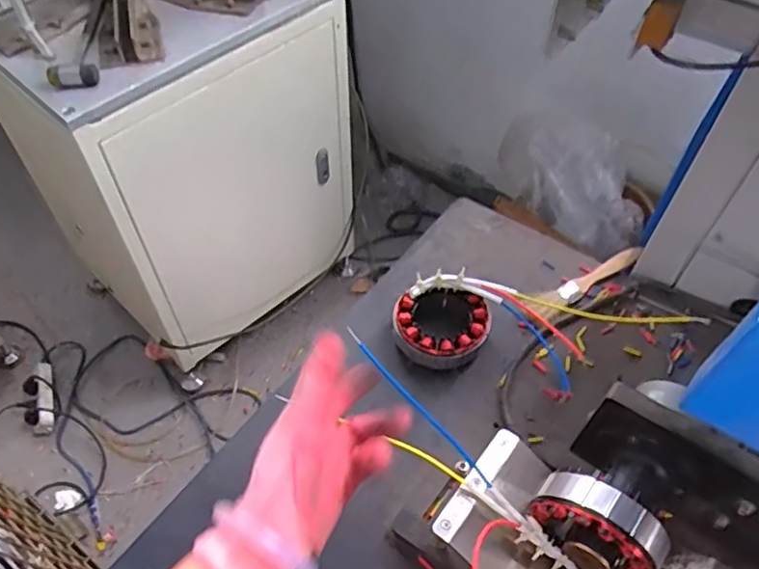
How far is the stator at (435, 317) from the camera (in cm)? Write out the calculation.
Endpoints: (391, 322), (491, 322)
True size: about 9.4 cm
Size in the image = 491 - 391 = 100 px
Focal length: about 610 px
Distance from the camera = focal length * true size / size in the image = 610 * 9.4 / 100 = 57.3 cm
